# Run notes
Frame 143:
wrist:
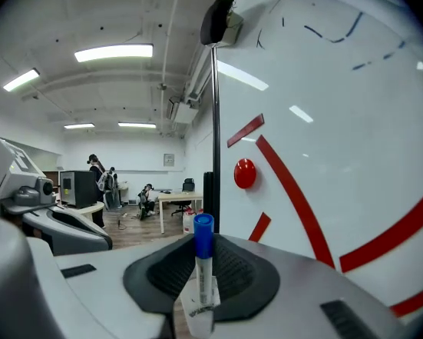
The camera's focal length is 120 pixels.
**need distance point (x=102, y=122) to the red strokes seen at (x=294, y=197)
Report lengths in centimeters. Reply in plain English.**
About 553.1 cm apart.

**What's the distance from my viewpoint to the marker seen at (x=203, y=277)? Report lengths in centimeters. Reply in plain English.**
Around 10.0 cm.

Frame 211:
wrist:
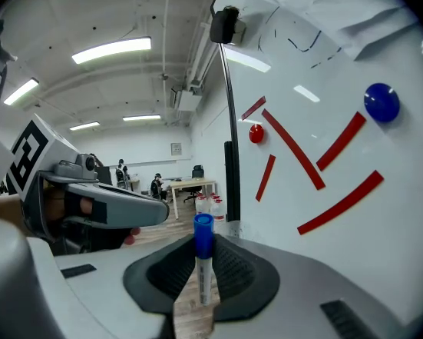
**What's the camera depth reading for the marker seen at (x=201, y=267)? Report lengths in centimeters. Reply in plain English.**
The camera is 9.8 cm from the marker seen at (x=201, y=267).

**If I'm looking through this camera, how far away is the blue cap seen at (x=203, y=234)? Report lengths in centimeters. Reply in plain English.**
The camera is 9.3 cm from the blue cap seen at (x=203, y=234).

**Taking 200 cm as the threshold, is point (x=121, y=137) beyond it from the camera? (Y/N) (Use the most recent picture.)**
Y.

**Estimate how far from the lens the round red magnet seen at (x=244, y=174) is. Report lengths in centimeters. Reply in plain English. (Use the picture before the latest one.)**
Depth: 10.9 cm.

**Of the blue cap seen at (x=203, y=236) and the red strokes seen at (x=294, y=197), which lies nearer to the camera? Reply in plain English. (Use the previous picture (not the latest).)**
The red strokes, it seems.

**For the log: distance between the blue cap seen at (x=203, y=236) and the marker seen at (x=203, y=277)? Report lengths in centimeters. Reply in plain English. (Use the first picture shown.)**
The distance is about 6.2 cm.

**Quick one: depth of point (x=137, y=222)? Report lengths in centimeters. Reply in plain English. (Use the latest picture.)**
Its depth is about 9.5 cm.

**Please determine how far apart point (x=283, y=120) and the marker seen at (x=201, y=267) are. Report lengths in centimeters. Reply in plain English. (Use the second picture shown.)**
Estimated: 19.7 cm.

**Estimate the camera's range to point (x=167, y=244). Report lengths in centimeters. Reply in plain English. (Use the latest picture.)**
It's roughly 7.6 cm from the lens.

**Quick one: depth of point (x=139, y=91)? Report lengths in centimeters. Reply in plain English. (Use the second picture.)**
Its depth is about 270.9 cm.

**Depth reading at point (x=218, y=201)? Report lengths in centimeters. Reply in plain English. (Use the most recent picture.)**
It's roughly 210.5 cm from the lens.

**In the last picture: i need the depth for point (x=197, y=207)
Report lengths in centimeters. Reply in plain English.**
Estimated at 232.3 cm.

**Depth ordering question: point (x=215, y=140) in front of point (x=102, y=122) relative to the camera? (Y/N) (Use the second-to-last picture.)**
Y.

